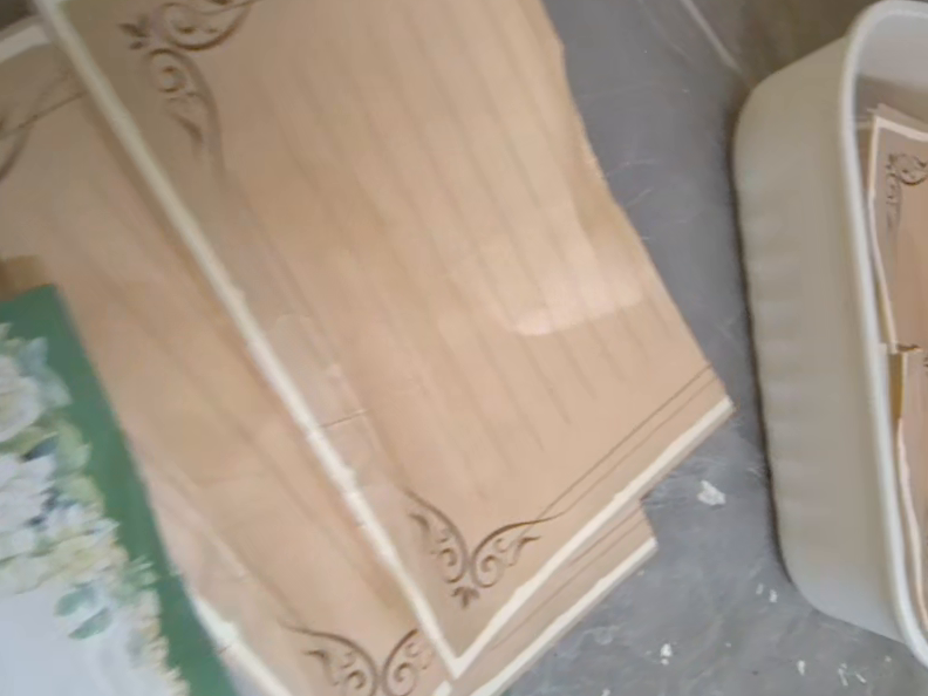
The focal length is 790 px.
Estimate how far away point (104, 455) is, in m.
0.17
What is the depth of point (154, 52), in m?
0.18
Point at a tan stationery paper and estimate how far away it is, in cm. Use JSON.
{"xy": [314, 61], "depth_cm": 20.5}
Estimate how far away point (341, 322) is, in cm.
20.8
